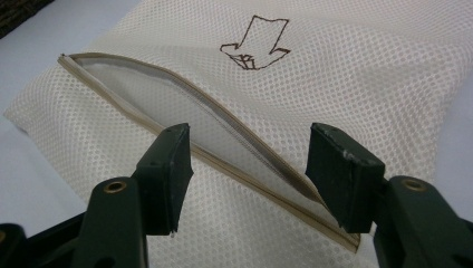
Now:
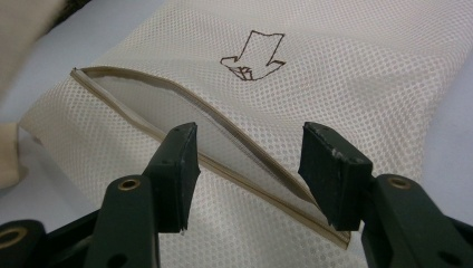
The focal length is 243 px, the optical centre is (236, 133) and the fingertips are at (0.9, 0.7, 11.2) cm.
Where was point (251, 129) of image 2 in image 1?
[254, 123]
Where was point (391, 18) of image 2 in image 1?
[403, 3]
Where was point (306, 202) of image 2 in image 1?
[312, 202]
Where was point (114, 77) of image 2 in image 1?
[105, 65]
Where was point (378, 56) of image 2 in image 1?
[391, 44]
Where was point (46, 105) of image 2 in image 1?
[32, 94]
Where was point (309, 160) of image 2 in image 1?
[317, 161]
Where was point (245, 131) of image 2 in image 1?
[249, 125]
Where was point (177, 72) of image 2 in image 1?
[174, 59]
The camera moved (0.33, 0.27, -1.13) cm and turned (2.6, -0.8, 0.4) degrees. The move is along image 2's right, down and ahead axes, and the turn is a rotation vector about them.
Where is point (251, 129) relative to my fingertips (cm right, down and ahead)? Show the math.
Same point in image 1: (254, 123)
Lens distortion: small
With the camera's turn undone = (254, 123) rotated by (-2.6, 0.8, -0.4) degrees = (257, 134)
Disparity in x = 257 - 251 = 6 px, too small to triangulate
Estimated depth ≈ 15.1 cm
Right of the camera = (x - centre x) × depth / focal length = (251 - 236) × 15.1 / 243 = 0.9 cm
Down from the camera = (y - centre y) × depth / focal length = (129 - 133) × 15.1 / 243 = -0.2 cm
Offset = (right, down, depth) - fingertips = (0.9, -0.2, 15.1) - (0.9, 0.7, 11.2) = (0.0, -0.9, 3.9) cm
Would closing now pinch that exact spot? no
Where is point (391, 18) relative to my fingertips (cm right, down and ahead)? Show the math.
Same point in image 1: (403, 3)
Lens distortion: small
With the camera's turn undone = (403, 3) rotated by (-2.6, 0.8, -0.4) degrees = (403, 15)
Disparity in x = 403 - 391 = 12 px
Pixels from centre = 403 - 236 = 167 px
Depth = (focal length × move right - pixels from centre × move ahead) / disparity = (243 × 0.33 - 167 × (-1.13)) / 12 = (80.19 - (-188.71)) / 12 = 268.9 / 12 = 22.4 cm
Right of the camera = (x - centre x) × depth / focal length = (391 - 236) × 22.4 / 243 = 14.3 cm
Down from the camera = (y - centre y) × depth / focal length = (18 - 133) × 22.4 / 243 = -10.6 cm
Offset = (right, down, depth) - fingertips = (14.3, -10.6, 22.4) - (0.9, 0.7, 11.2) = (13.4, -11.3, 11.2) cm
Would closing now pinch that exact spot? no
